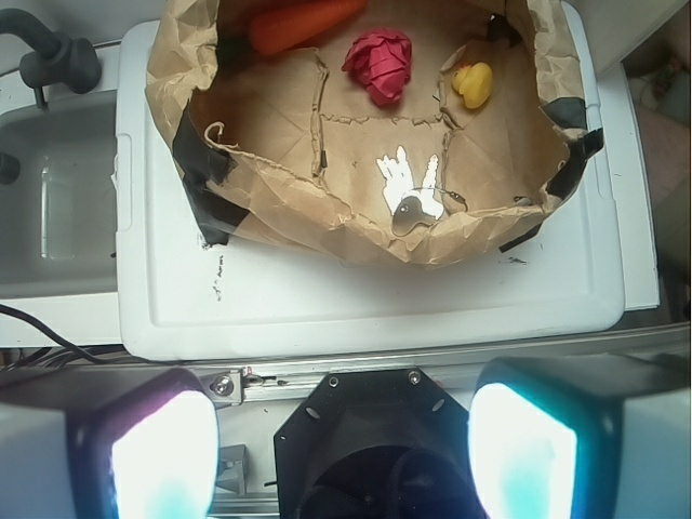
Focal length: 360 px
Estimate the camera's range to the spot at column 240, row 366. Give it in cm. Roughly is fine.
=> I'd estimate 28 cm.
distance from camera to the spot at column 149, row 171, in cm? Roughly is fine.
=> 29 cm, roughly.
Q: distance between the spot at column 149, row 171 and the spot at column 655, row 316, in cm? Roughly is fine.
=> Around 44 cm, point to point.
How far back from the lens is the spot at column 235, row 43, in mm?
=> I'd say 283 mm.
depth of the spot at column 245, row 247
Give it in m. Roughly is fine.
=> Roughly 0.28 m.
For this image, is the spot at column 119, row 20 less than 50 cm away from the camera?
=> yes
